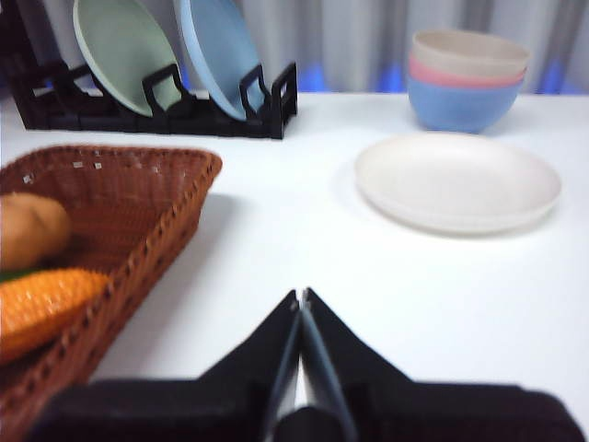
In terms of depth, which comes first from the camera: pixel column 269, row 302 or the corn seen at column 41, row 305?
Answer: the corn seen at column 41, row 305
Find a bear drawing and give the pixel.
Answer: not in view
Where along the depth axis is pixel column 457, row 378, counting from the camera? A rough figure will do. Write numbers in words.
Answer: twenty-six centimetres
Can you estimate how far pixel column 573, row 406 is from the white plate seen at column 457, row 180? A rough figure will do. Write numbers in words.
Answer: twenty-eight centimetres
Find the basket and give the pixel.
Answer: column 176, row 217
